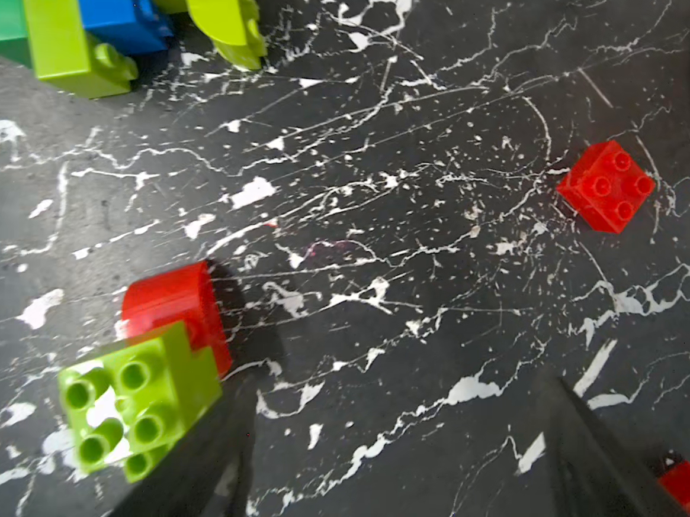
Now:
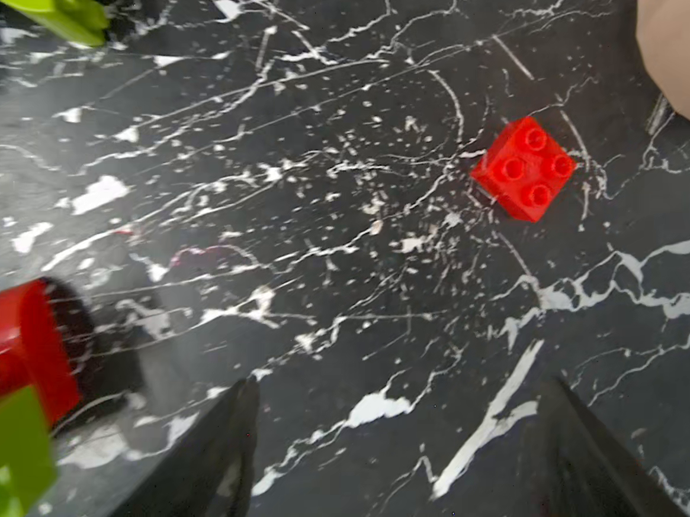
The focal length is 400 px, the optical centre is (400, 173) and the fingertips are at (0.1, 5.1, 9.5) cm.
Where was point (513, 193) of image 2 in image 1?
[599, 207]
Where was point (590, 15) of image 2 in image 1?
[664, 51]
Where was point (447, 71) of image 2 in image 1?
[538, 98]
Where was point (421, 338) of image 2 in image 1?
[511, 330]
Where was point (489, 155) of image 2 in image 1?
[574, 173]
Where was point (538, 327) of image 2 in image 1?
[612, 328]
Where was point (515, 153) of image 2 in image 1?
[603, 172]
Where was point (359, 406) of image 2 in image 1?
[457, 386]
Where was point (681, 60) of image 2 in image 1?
out of view
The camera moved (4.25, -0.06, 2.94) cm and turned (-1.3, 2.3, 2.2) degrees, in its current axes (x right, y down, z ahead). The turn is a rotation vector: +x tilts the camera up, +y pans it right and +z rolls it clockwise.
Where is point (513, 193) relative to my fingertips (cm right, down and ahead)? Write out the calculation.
In image 1: (599, 207)
Lens distortion: small
With the camera's turn undone = (599, 207) rotated by (1.3, -2.3, -2.2) degrees = (580, 190)
Disparity in x = 580 − 513 = 67 px
Pixels from centre = 580 − 400 = 180 px
Depth = (focal length × move right − pixels from centre × move ahead) / disparity = (400 × 4.25 − 180 × 2.94) / 67 = (1700 − 529.2) / 67 = 1170.8 / 67 = 17.5 cm
Right of the camera = (x − centre x) × depth / focal length = (513 − 400) × 17.5 / 400 = 4.9 cm
Down from the camera = (y − centre y) × depth / focal length = (193 − 173) × 17.5 / 400 = 0.9 cm
From the fingertips = (right, down, depth) − fingertips = (4.9, 0.9, 17.5) − (0.1, 5.1, 9.5) = (4.8, -4.2, 8.0) cm
Between the fingers? no
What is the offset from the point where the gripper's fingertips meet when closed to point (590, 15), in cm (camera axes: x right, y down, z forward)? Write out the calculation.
In image 1: (664, 51)
Lens distortion: small
With the camera's turn undone = (664, 51) rotated by (1.3, -2.3, -2.2) degrees = (638, 35)
Disparity in x = 638 − 590 = 48 px
Pixels from centre = 638 − 400 = 238 px
Depth = (focal length × move right − pixels from centre × move ahead) / disparity = (400 × 4.25 − 238 × 2.94) / 48 = (1700 − 699.72) / 48 = 1000.28 / 48 = 20.8 cm
Right of the camera ≈ 9.9 cm
Down from the camera ≈ -7.7 cm
From the fingertips = (right, down, depth) − fingertips = (9.9, -7.7, 20.8) − (0.1, 5.1, 9.5) = (9.8, -12.8, 11.3) cm
Between the fingers? no
